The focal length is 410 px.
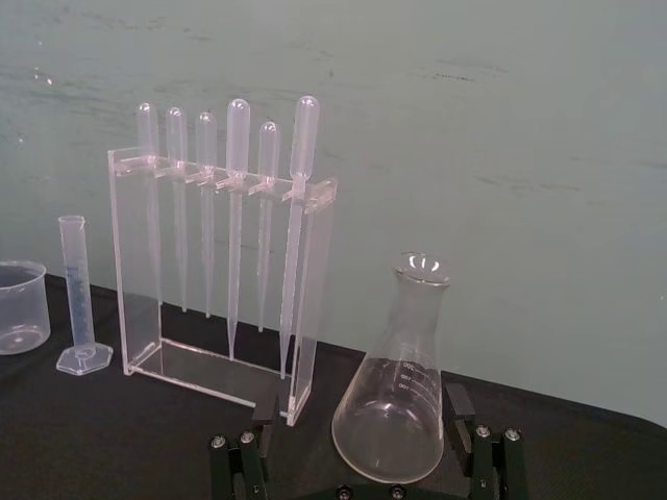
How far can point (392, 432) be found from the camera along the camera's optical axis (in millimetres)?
283

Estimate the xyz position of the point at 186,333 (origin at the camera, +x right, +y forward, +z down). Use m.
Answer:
(-0.151, 0.408, 0.077)

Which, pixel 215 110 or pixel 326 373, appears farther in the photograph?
pixel 215 110

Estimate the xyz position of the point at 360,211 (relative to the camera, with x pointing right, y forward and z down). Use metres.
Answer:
(0.035, 0.639, -0.069)

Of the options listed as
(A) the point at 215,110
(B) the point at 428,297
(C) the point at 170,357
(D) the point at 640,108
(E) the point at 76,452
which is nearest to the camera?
(B) the point at 428,297

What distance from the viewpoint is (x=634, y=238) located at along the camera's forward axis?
556mm

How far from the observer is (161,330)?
40.7 cm

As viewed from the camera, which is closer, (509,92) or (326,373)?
(326,373)

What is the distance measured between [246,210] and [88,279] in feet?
1.214

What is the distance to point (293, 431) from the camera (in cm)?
31.7

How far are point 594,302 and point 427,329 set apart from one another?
459mm

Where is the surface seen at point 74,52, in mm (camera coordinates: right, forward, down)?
(-432, 667, -335)

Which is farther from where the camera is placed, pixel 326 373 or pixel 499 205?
pixel 499 205

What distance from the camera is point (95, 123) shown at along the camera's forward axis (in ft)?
2.306

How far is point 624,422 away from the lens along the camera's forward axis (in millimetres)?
371

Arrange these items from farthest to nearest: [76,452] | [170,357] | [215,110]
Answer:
[215,110] > [170,357] > [76,452]

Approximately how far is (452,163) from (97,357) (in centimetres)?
48.9

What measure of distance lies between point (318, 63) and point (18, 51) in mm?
531

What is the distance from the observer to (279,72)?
59.9 centimetres

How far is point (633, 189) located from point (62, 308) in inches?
27.67

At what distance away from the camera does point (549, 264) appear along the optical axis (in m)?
0.594

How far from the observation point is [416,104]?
0.567m
